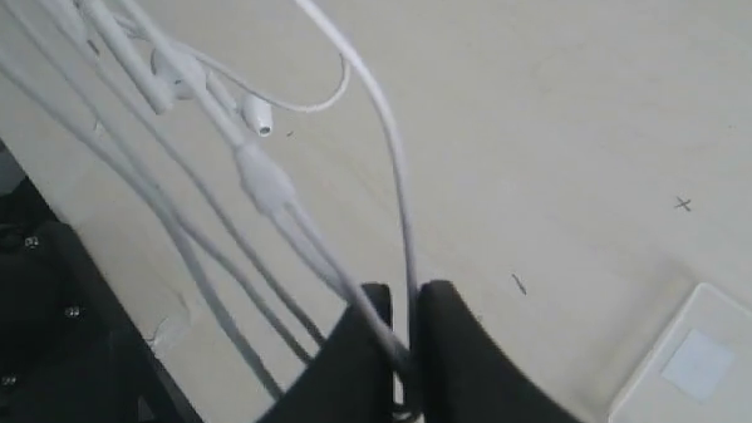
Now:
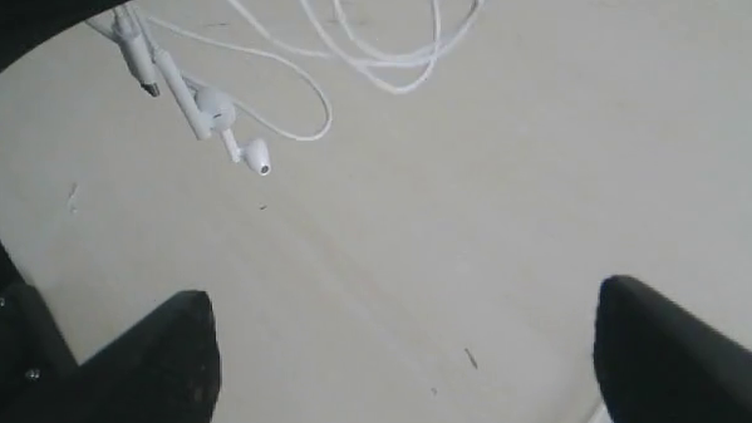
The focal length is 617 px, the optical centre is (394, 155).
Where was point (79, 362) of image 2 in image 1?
[119, 297]
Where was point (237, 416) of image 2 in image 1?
[279, 346]
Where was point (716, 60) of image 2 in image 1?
out of view
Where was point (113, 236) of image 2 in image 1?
[140, 169]
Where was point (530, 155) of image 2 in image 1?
[581, 56]
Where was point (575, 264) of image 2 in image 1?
[635, 177]
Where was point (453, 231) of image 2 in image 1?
[496, 147]
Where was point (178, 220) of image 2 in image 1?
[203, 149]
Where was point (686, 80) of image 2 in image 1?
out of view
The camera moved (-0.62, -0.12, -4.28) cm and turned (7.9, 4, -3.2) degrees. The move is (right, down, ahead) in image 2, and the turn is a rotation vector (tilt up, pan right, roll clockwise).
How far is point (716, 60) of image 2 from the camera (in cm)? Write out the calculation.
Same point in image 1: out of view, so can't triangulate
Depth ~ 45.5 cm
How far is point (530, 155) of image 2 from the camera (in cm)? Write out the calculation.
Same point in image 1: (581, 56)
Lens distortion: small
With the camera's turn undone = (581, 56) rotated by (-7.9, -4, 3.2) degrees = (536, 152)
Parallax in x = 536 - 530 = 6 px, too small to triangulate
Depth ~ 46.3 cm
